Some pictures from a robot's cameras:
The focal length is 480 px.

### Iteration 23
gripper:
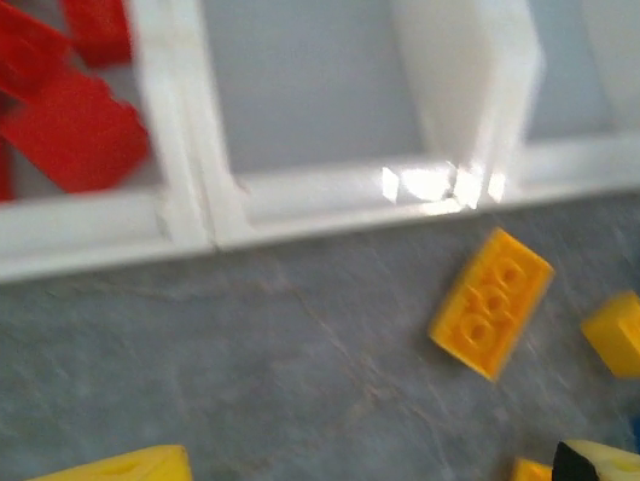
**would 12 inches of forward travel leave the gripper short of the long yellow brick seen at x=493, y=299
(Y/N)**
N.


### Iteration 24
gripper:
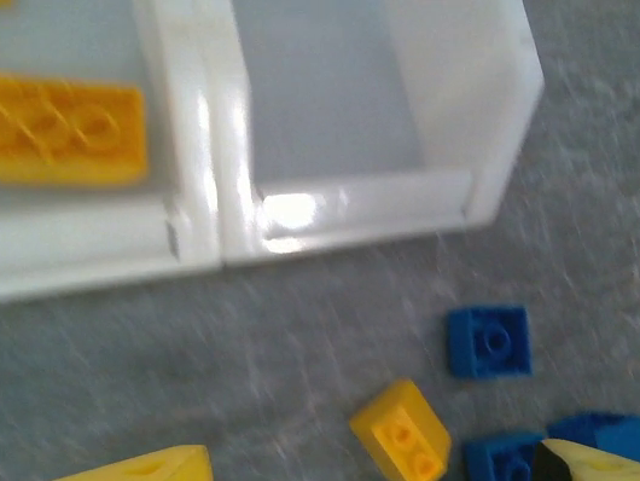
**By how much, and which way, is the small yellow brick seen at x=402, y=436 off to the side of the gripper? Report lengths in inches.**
right by 0.5

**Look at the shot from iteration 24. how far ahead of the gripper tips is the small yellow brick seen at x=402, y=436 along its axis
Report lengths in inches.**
2.9

